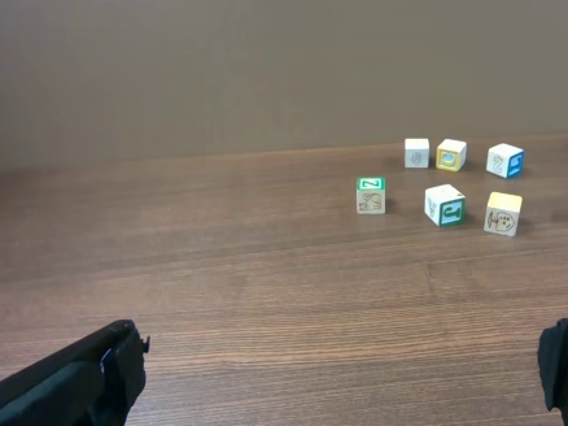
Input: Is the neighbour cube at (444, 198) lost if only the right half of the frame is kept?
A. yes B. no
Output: B.
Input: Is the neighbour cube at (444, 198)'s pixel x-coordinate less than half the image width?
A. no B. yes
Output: A.
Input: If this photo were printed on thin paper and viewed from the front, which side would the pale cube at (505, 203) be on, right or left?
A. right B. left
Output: A.
